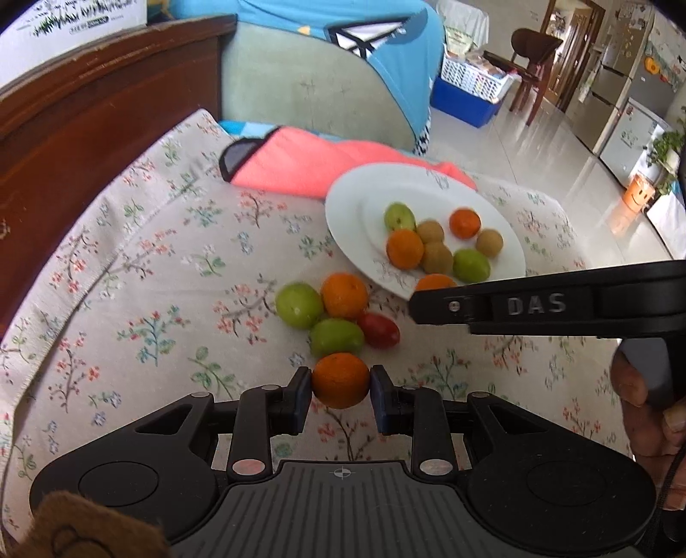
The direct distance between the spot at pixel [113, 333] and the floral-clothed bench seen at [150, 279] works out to 0.055 meters.
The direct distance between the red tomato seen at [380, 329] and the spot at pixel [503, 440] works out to 0.149 meters.
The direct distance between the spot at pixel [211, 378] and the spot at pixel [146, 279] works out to 0.107 meters.
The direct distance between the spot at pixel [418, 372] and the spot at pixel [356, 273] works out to 0.094 meters.
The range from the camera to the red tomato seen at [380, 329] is 0.214 meters.
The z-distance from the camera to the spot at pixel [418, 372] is 0.214 meters.
